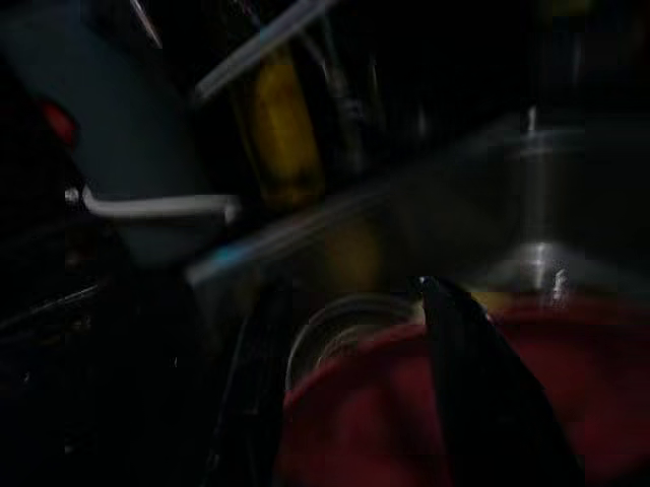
Looking through the camera, the spot at column 46, row 66 is about 321mm away.
In this image, the depth of the spot at column 95, row 302 is roughly 390mm.
The camera's distance to the spot at column 276, row 329 comes out to 85mm.
When the spot at column 579, row 151 and the spot at column 138, row 123 are compared by camera distance, the farther is the spot at column 579, row 151.
The spot at column 269, row 319 has a depth from the camera of 86mm.
